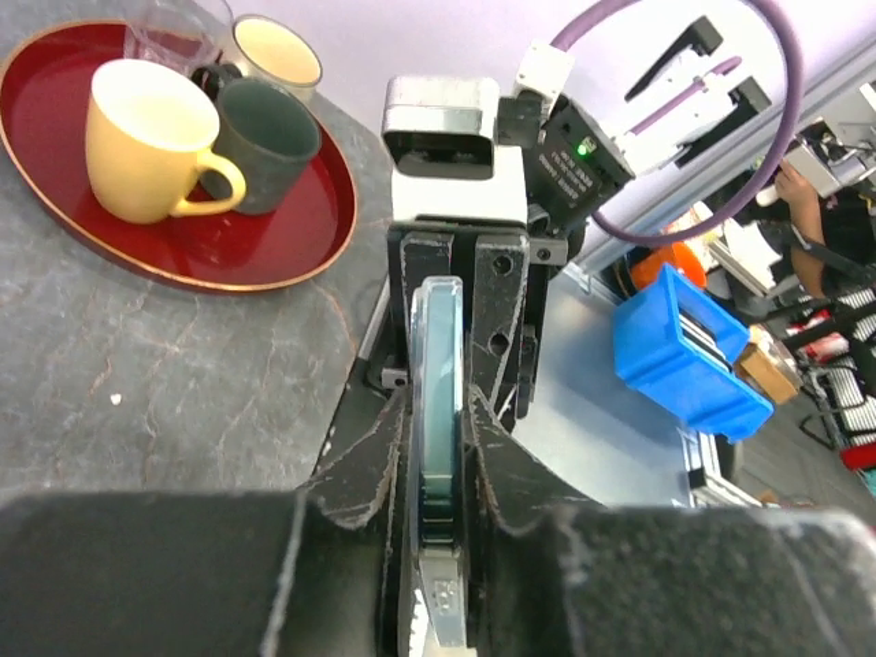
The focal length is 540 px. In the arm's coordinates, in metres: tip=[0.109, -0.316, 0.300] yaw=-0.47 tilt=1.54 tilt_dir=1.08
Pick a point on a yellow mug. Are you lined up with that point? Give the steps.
Yellow mug: pixel (153, 123)
Going straight down, the gripper lands at: (194, 587)
Error right in the picture ≈ -0.126 m
Error up in the picture ≈ 0.268 m
Picture right, in the arm's axes = (cos(yaw), sin(yaw)) = (cos(-0.47), sin(-0.47)) = (0.892, -0.453)
Picture up, in the arm's axes = (-sin(yaw), cos(yaw)) = (0.453, 0.892)
Move = error right × picture right + error up × picture up = -0.126 × (0.892, -0.453) + 0.268 × (0.453, 0.892) = (0.009, 0.296) m
Target = tip + move = (0.109, -0.316) + (0.009, 0.296) = (0.118, -0.020) m
Distance to move = √(0.009² + 0.296²) = 0.296 m
Lined up (within 0.02 m)? 0.296 ≥ 0.02, so no
